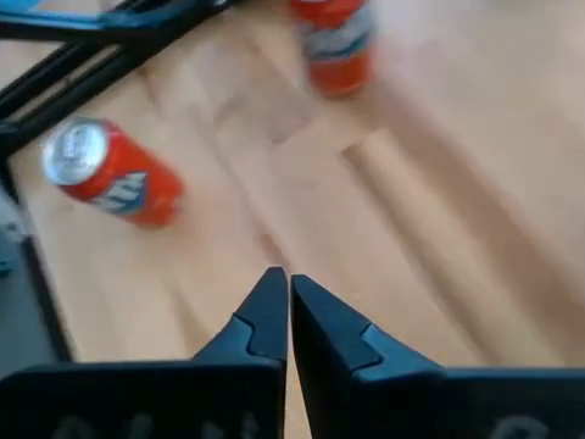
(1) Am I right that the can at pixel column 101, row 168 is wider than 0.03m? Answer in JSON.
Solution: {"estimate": true}
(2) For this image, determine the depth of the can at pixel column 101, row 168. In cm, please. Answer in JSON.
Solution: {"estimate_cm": 27.7}
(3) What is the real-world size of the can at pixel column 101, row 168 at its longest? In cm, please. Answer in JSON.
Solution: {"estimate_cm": 12.5}
